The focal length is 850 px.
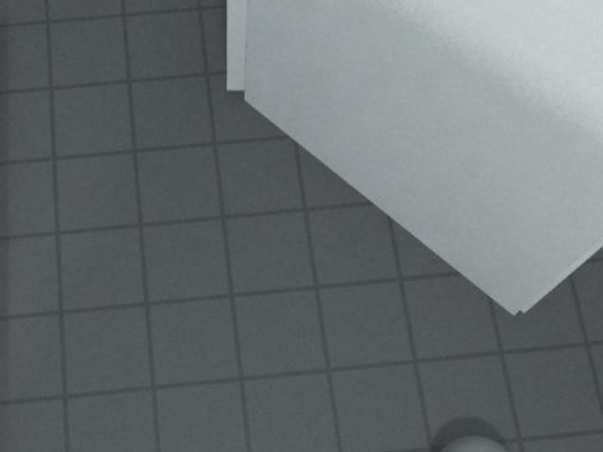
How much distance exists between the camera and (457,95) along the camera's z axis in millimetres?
390

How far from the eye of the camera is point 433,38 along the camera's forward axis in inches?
14.65

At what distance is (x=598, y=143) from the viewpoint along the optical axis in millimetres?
350

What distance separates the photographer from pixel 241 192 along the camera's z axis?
1.699ft

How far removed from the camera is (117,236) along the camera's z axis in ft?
1.64

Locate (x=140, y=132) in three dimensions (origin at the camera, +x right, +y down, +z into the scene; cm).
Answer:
(-10.0, -5.8, 52.8)

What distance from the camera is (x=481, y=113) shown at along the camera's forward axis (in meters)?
0.39

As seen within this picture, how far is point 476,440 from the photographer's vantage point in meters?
0.44

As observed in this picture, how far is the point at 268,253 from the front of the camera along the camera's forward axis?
504mm

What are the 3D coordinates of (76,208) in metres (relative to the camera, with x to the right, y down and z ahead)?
(-0.135, -0.011, 0.505)

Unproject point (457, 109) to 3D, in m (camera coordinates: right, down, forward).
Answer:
(0.069, -0.052, 0.397)

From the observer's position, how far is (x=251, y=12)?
0.46 metres
